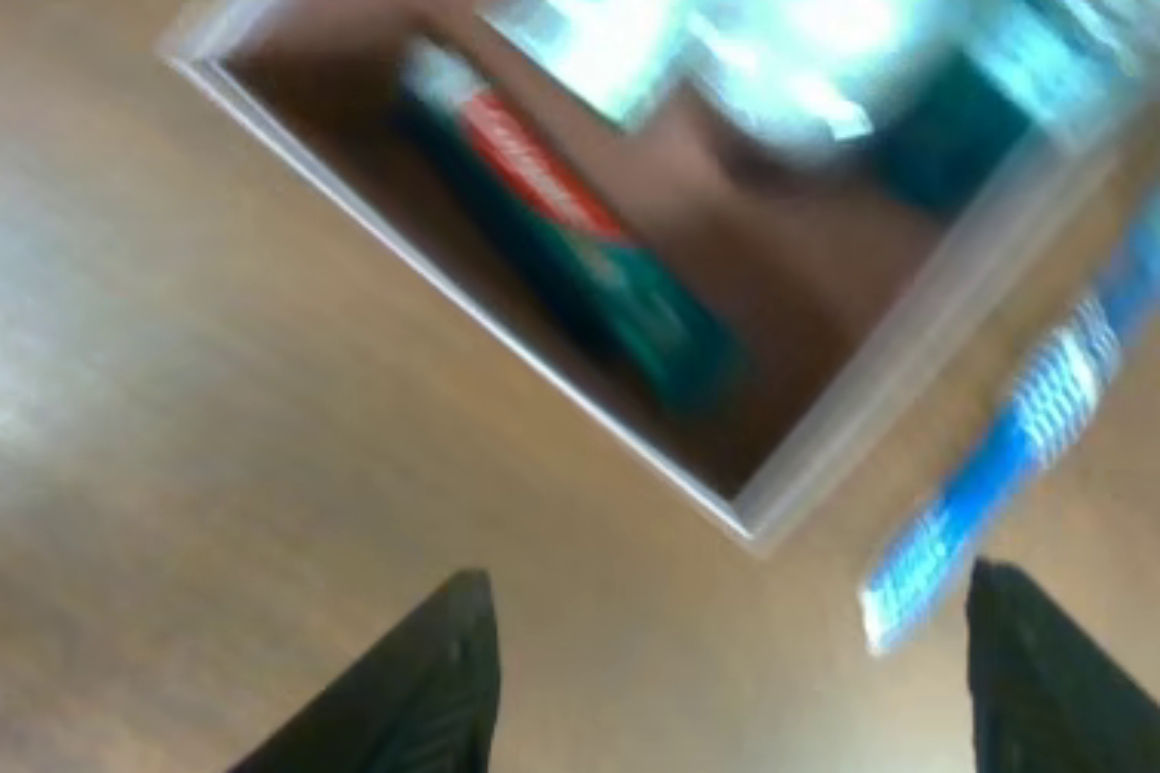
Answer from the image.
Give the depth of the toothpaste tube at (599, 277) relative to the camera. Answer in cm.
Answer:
Looks like 32.4cm.
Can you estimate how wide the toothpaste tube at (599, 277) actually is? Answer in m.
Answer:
0.036m
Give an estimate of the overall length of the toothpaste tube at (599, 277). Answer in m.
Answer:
I'd put the toothpaste tube at (599, 277) at 0.148m.
